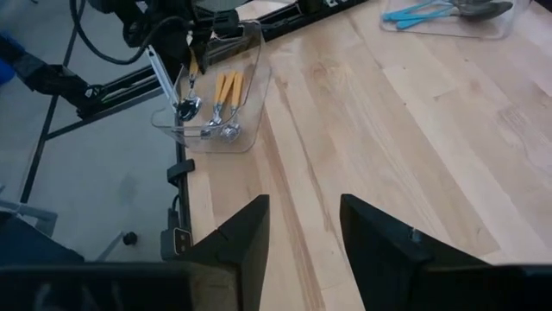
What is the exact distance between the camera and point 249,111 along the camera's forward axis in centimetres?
57.7

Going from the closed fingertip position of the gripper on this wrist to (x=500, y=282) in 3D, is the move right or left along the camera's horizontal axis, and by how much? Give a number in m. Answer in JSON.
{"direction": "right", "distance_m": 0.021}

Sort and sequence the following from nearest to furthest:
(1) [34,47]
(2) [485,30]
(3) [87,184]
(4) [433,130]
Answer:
(4) [433,130] → (2) [485,30] → (3) [87,184] → (1) [34,47]

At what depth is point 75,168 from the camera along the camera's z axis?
1.923m

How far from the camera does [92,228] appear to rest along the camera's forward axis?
1.616m

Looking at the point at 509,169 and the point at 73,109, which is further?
the point at 73,109

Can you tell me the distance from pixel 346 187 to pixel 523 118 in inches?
11.15

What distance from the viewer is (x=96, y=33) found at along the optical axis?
2.865m

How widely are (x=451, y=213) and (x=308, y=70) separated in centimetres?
37.5

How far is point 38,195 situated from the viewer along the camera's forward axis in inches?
74.86

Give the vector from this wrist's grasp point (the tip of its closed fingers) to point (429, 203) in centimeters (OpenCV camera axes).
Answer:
(20.7, 4.7, 28.7)

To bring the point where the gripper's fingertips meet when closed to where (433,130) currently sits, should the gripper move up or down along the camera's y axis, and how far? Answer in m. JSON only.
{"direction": "up", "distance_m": 0.063}

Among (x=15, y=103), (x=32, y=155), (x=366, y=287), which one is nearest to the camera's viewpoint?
(x=366, y=287)

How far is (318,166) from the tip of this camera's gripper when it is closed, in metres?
0.369

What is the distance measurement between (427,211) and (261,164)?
0.901 feet

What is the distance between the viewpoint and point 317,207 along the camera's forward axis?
440 millimetres

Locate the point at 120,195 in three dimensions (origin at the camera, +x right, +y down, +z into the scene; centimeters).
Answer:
(-95.4, 23.0, 167.8)

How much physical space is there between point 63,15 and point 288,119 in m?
4.131

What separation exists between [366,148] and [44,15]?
4.671 metres

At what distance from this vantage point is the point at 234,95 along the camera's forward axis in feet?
1.976

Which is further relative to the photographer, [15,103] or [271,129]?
[15,103]

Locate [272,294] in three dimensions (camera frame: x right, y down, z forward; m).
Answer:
(-0.007, 0.196, 0.398)

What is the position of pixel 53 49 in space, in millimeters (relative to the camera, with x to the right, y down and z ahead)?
(-2400, -1158, 2952)

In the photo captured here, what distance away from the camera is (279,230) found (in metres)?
0.441

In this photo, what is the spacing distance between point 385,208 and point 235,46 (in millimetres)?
498

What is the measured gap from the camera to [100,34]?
111.16 inches

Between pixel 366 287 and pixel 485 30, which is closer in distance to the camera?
pixel 366 287
